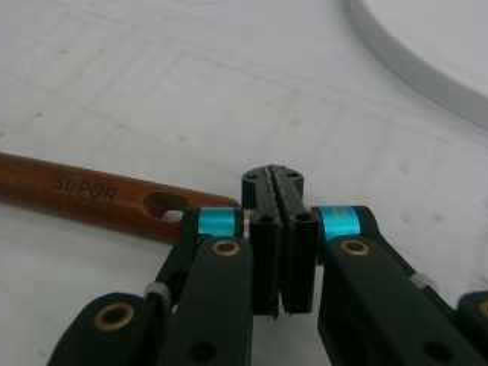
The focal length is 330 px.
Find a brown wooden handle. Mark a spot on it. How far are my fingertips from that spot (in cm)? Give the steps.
Where the fingertips would meet: at (261, 202), depth ≈ 11.2 cm
Brown wooden handle: at (121, 203), depth ≈ 10.1 cm
Ahead = object depth − fingertip depth = 10.1 − 11.2 = -1.1 cm
Right of the fingertips ≈ -4.3 cm
Down from the fingertips ≈ 0.0 cm
Straight-line distance = √(ahead² + right² + down²) = √((-1.1)² + (-4.3)² + 0.0²) = 4.4 cm
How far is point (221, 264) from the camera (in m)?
0.063
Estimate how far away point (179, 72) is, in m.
0.151
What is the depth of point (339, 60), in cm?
14.6
